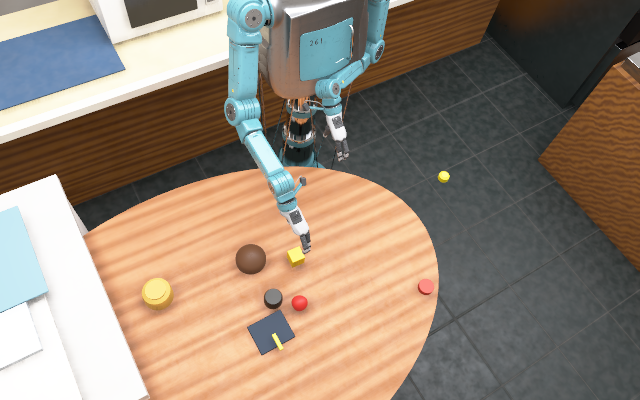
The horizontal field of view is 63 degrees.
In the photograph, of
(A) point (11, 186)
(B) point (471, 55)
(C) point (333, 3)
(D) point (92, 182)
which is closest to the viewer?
(C) point (333, 3)

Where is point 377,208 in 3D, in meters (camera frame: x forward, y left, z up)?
(2.070, -0.228, -0.034)

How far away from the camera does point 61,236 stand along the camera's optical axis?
173.8cm

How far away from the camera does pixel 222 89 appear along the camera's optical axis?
2629 millimetres

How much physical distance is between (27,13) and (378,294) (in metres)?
1.873

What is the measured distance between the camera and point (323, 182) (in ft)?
6.913

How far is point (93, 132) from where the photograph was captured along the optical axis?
7.867 ft

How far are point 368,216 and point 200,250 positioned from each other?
2.148 ft

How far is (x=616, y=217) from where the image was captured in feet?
9.552

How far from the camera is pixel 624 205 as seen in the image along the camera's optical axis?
283.2 centimetres

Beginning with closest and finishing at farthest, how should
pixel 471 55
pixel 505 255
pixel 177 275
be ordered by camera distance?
pixel 177 275 < pixel 505 255 < pixel 471 55

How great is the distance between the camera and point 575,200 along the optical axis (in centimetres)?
312.4

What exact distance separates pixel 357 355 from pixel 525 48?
2.696 m

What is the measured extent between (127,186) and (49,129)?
2.281 ft

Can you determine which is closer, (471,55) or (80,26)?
(80,26)

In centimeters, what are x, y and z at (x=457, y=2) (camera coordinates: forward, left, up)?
(311.5, -82.2, 118.0)

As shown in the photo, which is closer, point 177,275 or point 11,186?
point 177,275

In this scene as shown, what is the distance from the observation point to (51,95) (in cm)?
201.1

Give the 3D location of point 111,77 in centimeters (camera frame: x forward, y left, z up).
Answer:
(208.3, 83.3, 49.0)

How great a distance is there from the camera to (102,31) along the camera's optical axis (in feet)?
7.182

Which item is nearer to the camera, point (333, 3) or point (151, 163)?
point (333, 3)

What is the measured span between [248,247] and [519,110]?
7.750 feet

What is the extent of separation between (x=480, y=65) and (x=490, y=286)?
5.391 feet
